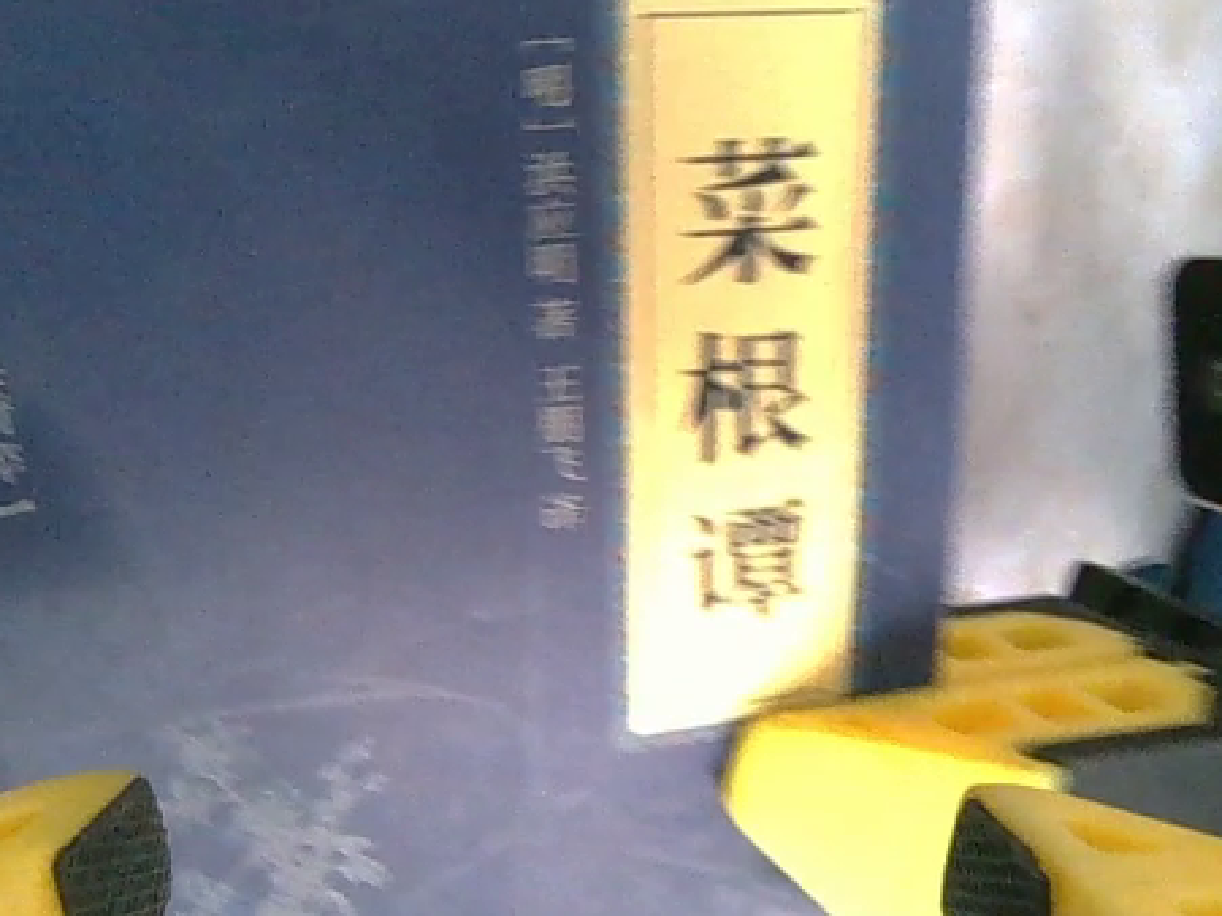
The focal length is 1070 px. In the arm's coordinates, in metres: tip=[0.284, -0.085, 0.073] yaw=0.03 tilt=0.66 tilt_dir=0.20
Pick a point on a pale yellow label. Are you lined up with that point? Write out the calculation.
Pale yellow label: at (749, 353)
Going straight down, the gripper lands at: (342, 641)
Gap right in the picture ≈ 0.049 m
Gap up in the picture ≈ 0.030 m
Picture right, in the arm's axes = (cos(yaw), sin(yaw)) = (cos(0.03), sin(0.03)) = (1.000, 0.030)
Picture up, in the arm's axes = (-sin(yaw), cos(yaw)) = (-0.030, 1.000)
Move = gap right * picture right + gap up * picture up = 0.049 * (1.000, 0.030) + 0.030 * (-0.030, 1.000) = (0.048, 0.031) m
New position = tip + move = (0.284, -0.085) + (0.048, 0.031) = (0.332, -0.054) m
Distance to move = sqrt(0.048^2 + 0.031^2) = 0.057 m
Lined up (within 0.02 m)? 0.057 >= 0.02, so no
